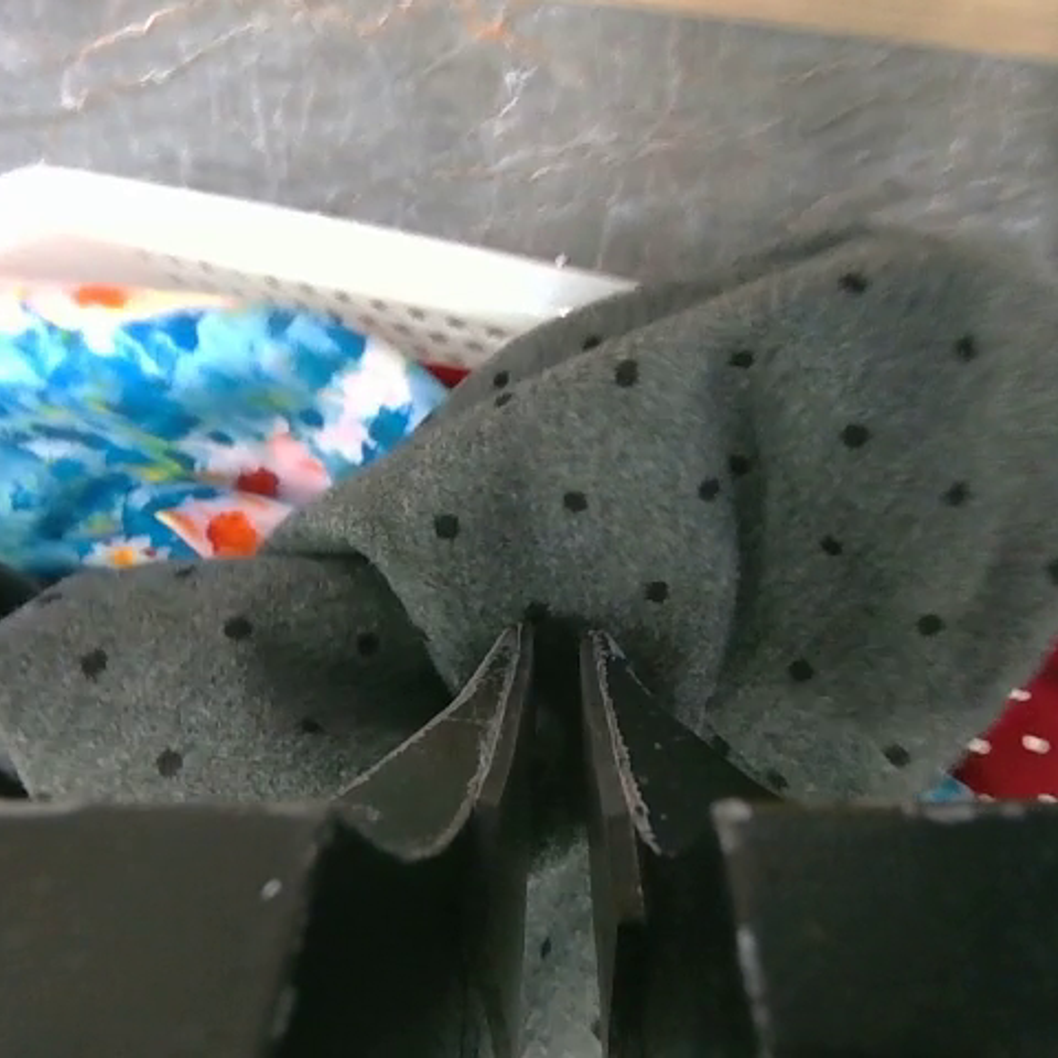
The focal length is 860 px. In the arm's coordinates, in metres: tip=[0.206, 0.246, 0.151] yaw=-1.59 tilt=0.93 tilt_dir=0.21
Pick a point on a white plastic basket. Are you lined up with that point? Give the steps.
White plastic basket: at (201, 232)
Going straight down, the gripper lands at: (558, 651)
Offset right in the image: about -0.099 m
Offset up in the image: about 0.096 m
Image right, in the arm's axes = (cos(yaw), sin(yaw)) = (cos(-1.59), sin(-1.59)) = (-0.019, -1.000)
Image up, in the arm's axes = (-sin(yaw), cos(yaw)) = (1.000, -0.019)
Move = offset right * image right + offset up * image up = -0.099 * (-0.019, -1.000) + 0.096 * (1.000, -0.019) = (0.098, 0.097) m
Goal = tip + move = (0.206, 0.246) + (0.098, 0.097) = (0.304, 0.343) m
Length of the move = sqrt(0.098^2 + 0.097^2) = 0.138 m
Lined up (within 0.02 m)? 0.138 >= 0.02, so no
